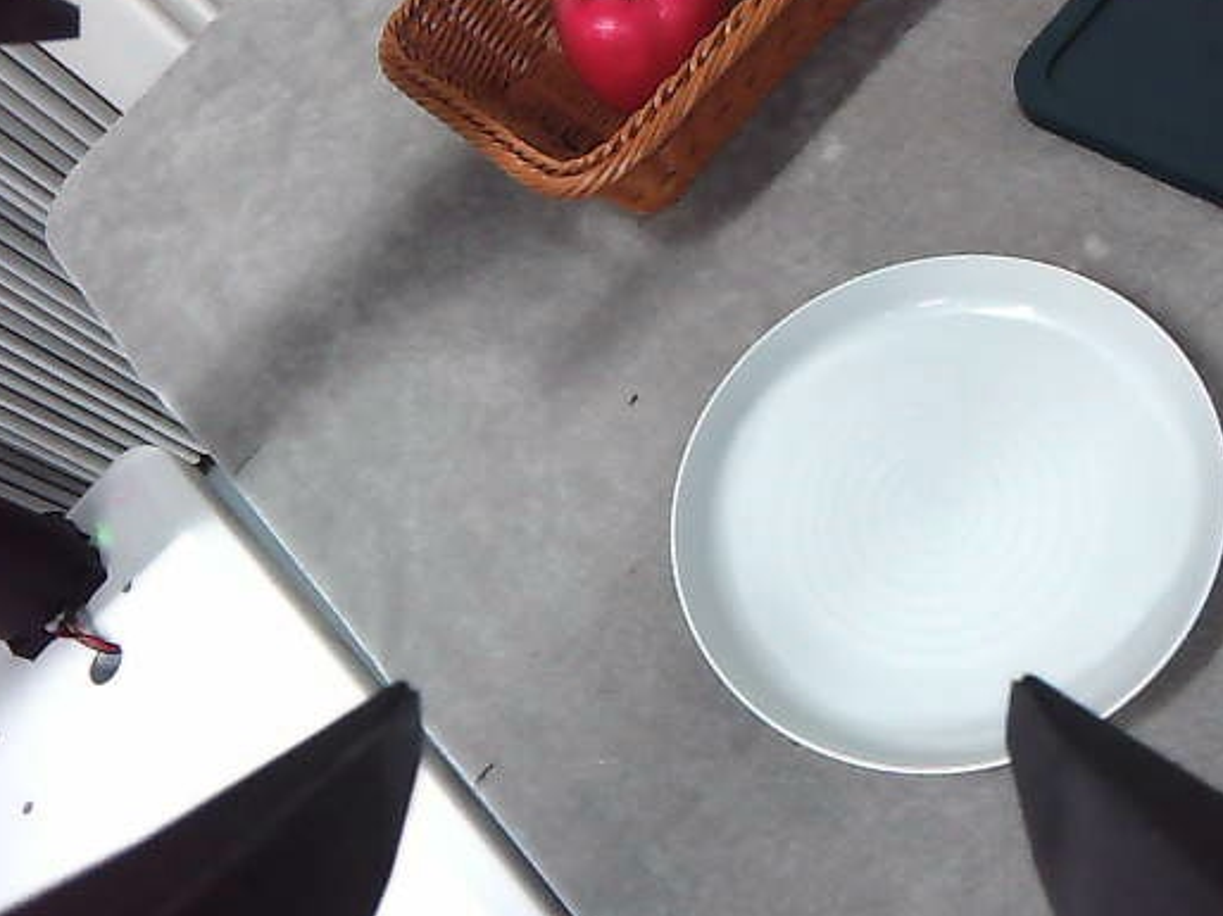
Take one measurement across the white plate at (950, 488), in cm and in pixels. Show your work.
Actual span ≈ 18.3 cm
Opposite edges: (694, 630), (1205, 392)
Span in pixels = sqrt((1205 - 694)^2 + (630 - 392)^2) = 564 px
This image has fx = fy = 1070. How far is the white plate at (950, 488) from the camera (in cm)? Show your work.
Distance from the camera = focal length * actual span / span in pixels = 1070 * 18.3 / 564 = 34.7 cm
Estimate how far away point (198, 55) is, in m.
0.715
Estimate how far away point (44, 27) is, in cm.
31.9
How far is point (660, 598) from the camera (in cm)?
40.2
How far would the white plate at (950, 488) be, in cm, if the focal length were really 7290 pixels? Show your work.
Distance from the camera = focal length * actual span / span in pixels = 7290 * 18.3 / 564 = 236.5 cm
